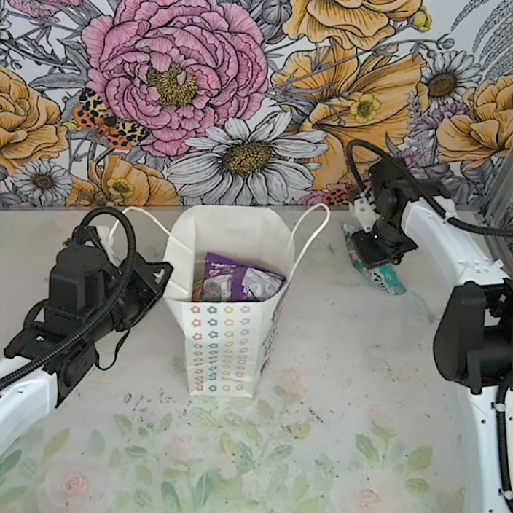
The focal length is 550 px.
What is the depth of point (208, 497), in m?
0.848
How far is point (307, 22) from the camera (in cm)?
95.3
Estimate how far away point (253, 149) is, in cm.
115.2
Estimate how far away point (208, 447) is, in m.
0.897
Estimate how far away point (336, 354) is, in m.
1.006
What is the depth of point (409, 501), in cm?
84.6
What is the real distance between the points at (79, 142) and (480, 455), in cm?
90.0
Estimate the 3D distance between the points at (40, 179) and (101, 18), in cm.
40.6
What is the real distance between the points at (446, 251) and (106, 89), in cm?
68.2
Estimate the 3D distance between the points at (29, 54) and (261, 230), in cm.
52.3
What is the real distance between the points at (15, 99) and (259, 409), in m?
0.735
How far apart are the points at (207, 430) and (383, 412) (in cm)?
30.6
